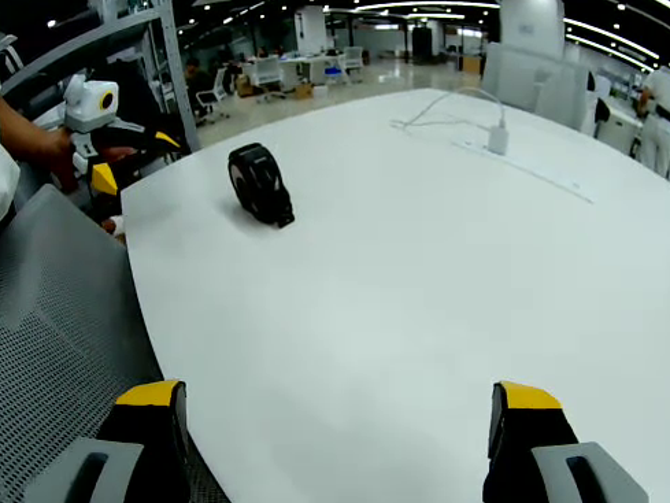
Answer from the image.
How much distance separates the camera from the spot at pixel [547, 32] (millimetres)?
around 2314 millimetres
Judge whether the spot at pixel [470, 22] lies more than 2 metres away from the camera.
yes
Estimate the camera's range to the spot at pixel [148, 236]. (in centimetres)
around 34.1 centimetres
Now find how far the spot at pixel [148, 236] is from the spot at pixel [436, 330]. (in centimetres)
around 36.9 centimetres
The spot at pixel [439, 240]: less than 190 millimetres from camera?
no
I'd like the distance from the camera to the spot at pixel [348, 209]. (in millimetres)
around 339 millimetres
